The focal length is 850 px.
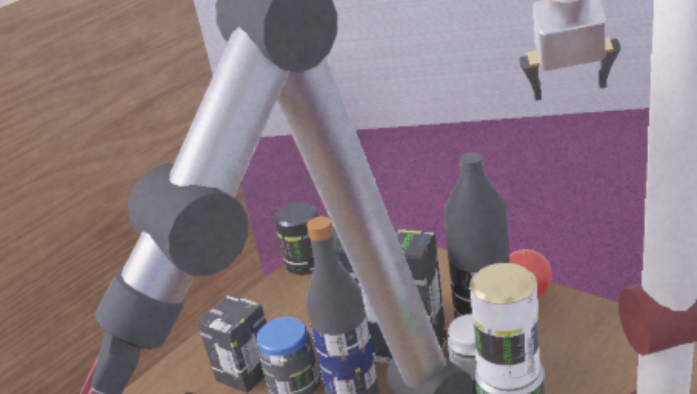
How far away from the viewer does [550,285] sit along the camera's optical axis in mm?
1370

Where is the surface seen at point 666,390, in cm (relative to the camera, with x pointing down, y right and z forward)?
(23.1, 38.1, 99.5)

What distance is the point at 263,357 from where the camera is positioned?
3.909 ft

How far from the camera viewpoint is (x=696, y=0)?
30.09 inches

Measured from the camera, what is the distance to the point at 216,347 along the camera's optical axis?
124.0 cm

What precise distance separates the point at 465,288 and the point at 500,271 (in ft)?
1.14

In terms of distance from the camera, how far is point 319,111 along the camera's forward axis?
2.597 feet

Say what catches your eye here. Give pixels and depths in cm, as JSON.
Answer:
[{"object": "bottle", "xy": [339, 328], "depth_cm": 110.4}, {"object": "can", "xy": [296, 237], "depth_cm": 145.6}]

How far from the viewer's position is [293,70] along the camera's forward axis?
29.25 inches

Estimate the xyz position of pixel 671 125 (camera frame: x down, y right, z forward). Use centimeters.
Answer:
(-7.0, 31.7, 83.0)

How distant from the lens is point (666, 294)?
0.93 metres

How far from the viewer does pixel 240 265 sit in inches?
74.01
